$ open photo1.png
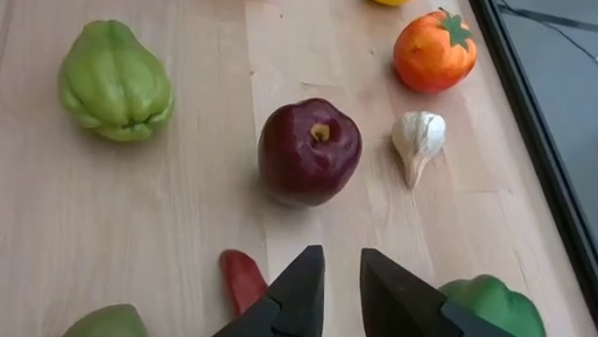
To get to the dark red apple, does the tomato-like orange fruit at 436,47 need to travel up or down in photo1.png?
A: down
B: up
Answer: A: down
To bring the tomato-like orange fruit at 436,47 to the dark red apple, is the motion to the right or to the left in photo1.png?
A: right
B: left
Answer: B: left
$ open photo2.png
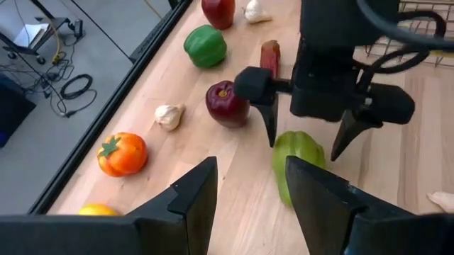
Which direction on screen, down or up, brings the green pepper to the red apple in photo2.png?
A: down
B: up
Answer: A: down
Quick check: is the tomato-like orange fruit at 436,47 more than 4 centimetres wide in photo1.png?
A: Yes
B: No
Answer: A: Yes
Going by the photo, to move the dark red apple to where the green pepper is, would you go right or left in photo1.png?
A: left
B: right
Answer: B: right
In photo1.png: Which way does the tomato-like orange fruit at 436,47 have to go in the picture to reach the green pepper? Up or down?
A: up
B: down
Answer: B: down
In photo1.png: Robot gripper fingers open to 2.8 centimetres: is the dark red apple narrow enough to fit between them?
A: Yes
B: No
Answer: B: No
